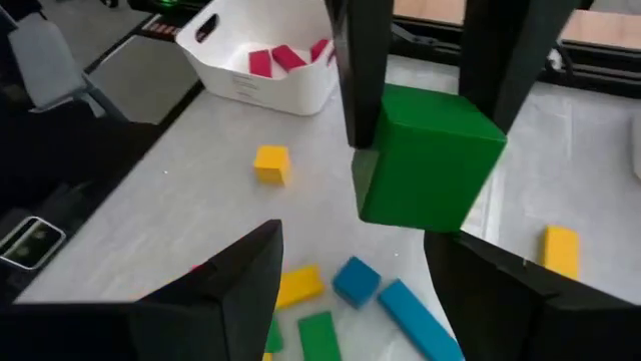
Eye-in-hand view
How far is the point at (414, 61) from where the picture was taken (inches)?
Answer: 18.4
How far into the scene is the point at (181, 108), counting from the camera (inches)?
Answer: 17.7
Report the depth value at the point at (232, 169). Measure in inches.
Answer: 15.1
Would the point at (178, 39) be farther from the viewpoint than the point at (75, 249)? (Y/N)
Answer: Y
